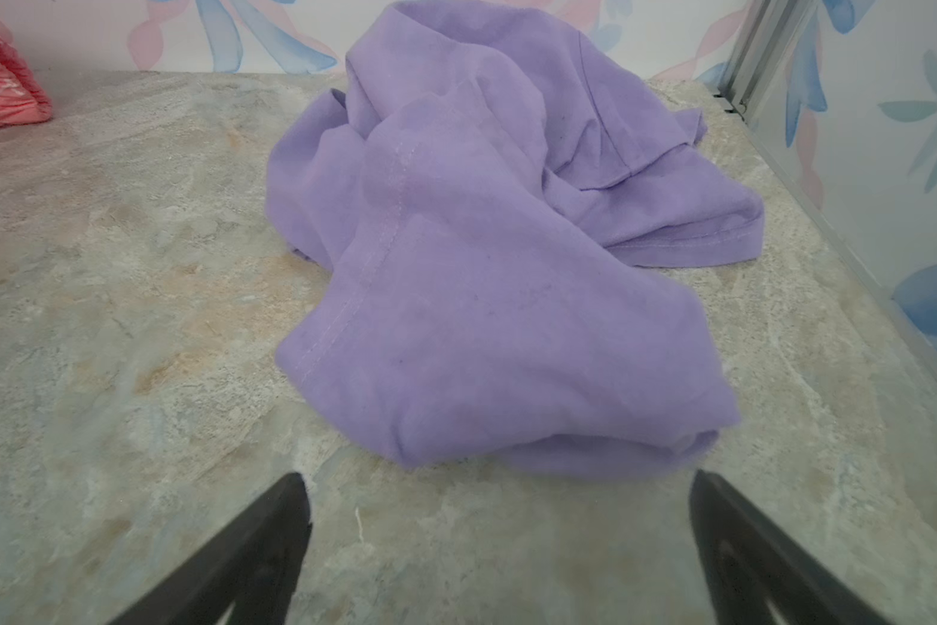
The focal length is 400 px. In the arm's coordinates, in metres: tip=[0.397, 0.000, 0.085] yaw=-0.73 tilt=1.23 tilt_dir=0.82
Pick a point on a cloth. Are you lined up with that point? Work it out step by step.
Cloth: at (497, 172)
Spot straight below the gripper: (493, 556)
Offset right in the image ≈ -0.002 m
Offset up in the image ≈ 0.111 m
Image right, in the arm's axes = (cos(yaw), sin(yaw)) = (cos(-0.73), sin(-0.73)) = (0.745, -0.667)
Image up, in the arm's axes = (-sin(yaw), cos(yaw)) = (0.667, 0.745)
Move = offset right × image right + offset up × image up = -0.002 × (0.745, -0.667) + 0.111 × (0.667, 0.745) = (0.073, 0.084) m
Target = tip + move = (0.397, 0.000) + (0.073, 0.084) = (0.470, 0.084) m
Length of the move = √(0.073² + 0.084²) = 0.111 m
Lined up (within 0.02 m)? 0.111 ≥ 0.02, so no
